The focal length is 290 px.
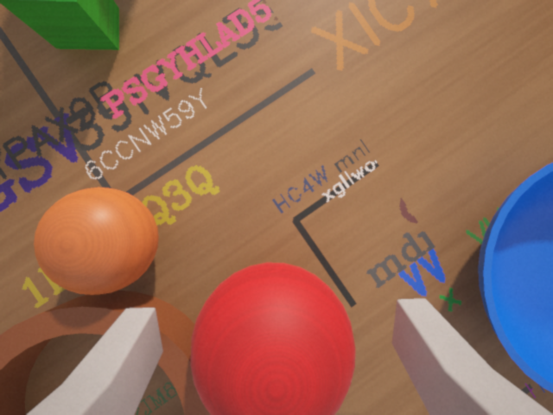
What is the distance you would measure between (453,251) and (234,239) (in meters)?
0.102

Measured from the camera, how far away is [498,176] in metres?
0.139

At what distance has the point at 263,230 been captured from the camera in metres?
0.134

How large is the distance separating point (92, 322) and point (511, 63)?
8.45 inches

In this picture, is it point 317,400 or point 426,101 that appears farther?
point 426,101

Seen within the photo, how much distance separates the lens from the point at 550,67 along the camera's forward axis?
5.59 inches

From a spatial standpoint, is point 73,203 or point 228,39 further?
point 228,39

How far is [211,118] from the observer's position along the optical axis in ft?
0.440

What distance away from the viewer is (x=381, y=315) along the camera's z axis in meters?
0.135

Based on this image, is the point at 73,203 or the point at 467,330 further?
the point at 467,330

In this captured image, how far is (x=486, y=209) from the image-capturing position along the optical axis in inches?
5.45

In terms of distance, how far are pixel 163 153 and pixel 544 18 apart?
19.5 cm

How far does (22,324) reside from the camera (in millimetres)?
105

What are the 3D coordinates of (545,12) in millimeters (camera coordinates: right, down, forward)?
(132, -95, 143)

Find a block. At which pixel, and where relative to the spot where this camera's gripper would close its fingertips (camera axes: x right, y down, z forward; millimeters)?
(71,22), offset (-80, -113, 15)

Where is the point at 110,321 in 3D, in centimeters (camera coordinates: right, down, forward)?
(-6.1, 4.1, 10.6)

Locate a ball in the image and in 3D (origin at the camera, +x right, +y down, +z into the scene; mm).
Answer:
(272, 345), at (-1, 37, 78)

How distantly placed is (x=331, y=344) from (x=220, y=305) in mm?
35

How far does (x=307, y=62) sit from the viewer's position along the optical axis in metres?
0.137
